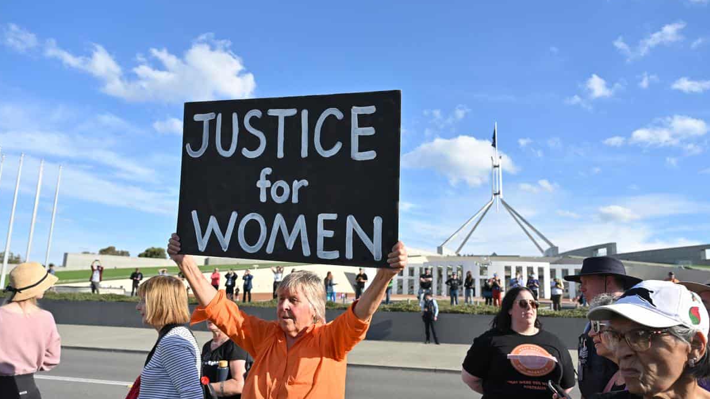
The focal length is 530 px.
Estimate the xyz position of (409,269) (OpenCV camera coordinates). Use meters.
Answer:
(3.81, 4.84, 36.91)

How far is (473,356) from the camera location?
376 centimetres

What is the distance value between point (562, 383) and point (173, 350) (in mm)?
2581

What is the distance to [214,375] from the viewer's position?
3916 mm

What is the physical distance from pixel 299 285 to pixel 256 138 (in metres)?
0.95

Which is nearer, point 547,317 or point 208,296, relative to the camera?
point 208,296

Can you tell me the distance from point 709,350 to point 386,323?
15685 mm

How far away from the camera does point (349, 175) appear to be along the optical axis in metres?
2.99

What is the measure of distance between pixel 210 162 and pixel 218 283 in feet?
78.7

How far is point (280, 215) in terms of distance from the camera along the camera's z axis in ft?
10.2

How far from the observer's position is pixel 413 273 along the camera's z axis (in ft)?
120

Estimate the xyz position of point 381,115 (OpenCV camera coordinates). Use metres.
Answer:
(0.15, -0.47, 2.95)

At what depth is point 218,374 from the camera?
389cm

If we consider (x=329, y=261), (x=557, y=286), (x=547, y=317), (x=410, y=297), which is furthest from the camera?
(x=410, y=297)

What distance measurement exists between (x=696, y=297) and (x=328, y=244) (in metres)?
1.77

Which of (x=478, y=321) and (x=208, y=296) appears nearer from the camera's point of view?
(x=208, y=296)

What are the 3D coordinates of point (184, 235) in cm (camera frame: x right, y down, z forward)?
(-103, 22, 324)

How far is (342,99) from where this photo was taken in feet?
10.1

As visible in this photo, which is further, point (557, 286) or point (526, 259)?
point (526, 259)

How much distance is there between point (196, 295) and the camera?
295cm

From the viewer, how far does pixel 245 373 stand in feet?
12.9

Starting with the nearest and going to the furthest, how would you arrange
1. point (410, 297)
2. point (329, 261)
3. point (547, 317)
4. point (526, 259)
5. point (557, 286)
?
point (329, 261)
point (547, 317)
point (557, 286)
point (410, 297)
point (526, 259)

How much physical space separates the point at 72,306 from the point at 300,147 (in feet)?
71.4
